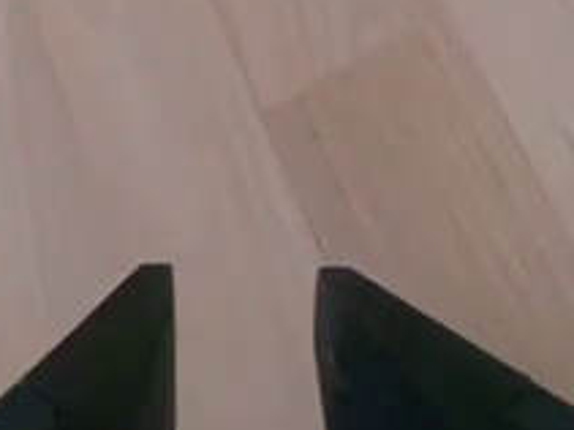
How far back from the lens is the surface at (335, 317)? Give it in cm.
9.7 cm
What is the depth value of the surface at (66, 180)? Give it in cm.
22.0 cm
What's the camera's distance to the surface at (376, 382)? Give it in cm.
8.6 cm
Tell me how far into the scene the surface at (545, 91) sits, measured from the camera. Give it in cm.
18.0 cm
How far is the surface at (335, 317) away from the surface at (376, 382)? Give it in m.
0.012 m
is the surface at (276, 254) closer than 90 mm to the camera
no
